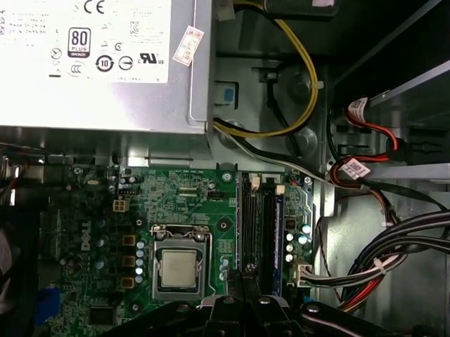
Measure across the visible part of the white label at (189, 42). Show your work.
Real span: about 1.5 cm
Edges: (181, 62), (196, 29)
Span in pixels = sqrt((196 - 181)^2 + (62 - 29)^2) = 36 px
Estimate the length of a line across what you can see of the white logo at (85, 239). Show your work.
Real span: about 2.6 cm
Edges: (85, 251), (86, 222)
Span in pixels = sqrt((86 - 85)^2 + (251 - 222)^2) = 29 px
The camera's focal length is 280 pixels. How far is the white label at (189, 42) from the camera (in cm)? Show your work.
Depth = focal length * real span / span in pixels = 280 * 1.5 / 36 = 11.7 cm
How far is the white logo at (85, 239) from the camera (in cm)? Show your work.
Depth = focal length * real span / span in pixels = 280 * 2.6 / 29 = 25.1 cm
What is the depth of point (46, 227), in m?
0.245
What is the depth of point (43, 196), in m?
0.216
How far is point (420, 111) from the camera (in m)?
0.203
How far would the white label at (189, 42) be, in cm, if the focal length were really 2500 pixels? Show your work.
Depth = focal length * real span / span in pixels = 2500 * 1.5 / 36 = 104.2 cm
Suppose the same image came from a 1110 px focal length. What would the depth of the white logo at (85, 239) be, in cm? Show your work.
Depth = focal length * real span / span in pixels = 1110 * 2.6 / 29 = 99.5 cm
